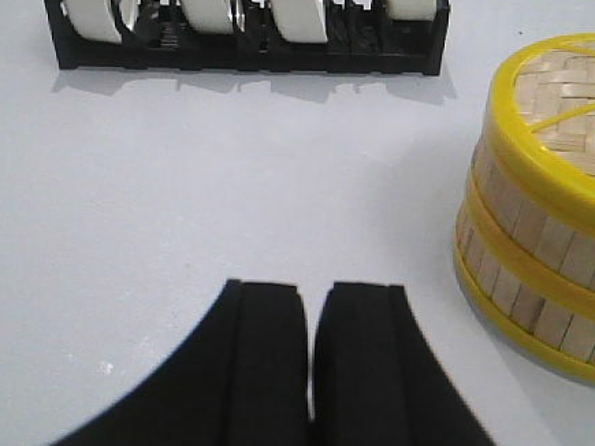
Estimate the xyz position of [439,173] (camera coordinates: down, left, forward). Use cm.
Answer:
(-4.4, -12.6, 59.1)

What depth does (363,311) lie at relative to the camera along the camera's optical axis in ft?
0.348

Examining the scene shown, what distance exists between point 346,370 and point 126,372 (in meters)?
0.372

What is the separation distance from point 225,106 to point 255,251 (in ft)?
0.661

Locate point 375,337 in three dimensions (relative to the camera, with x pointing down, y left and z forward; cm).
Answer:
(1.7, -1.1, 9.9)

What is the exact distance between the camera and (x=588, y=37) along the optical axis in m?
0.482

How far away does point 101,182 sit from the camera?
56.9cm

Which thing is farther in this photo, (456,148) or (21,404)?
(456,148)

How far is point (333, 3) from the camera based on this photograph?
2.480ft

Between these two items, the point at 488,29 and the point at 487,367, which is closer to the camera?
the point at 487,367

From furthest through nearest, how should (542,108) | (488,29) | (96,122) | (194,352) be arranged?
(488,29) > (96,122) > (542,108) > (194,352)

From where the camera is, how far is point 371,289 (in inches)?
4.43

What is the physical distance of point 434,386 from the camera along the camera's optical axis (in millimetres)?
89

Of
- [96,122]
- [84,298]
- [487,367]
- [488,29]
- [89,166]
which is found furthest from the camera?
[488,29]

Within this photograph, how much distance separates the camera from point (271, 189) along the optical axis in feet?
1.864

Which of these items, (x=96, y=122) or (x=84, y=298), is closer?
(x=84, y=298)

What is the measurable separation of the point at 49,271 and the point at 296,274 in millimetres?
178

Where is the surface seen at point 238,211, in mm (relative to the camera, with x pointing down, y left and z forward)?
(-10, 48, 547)

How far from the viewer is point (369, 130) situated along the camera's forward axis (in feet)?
2.080

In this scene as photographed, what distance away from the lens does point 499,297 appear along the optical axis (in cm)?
45.2

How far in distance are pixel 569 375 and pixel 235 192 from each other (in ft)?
0.946

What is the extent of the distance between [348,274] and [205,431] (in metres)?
0.429
